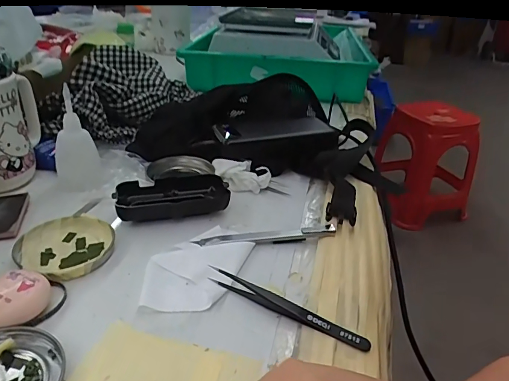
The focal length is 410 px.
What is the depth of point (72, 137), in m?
0.404
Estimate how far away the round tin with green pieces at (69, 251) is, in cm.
35.4
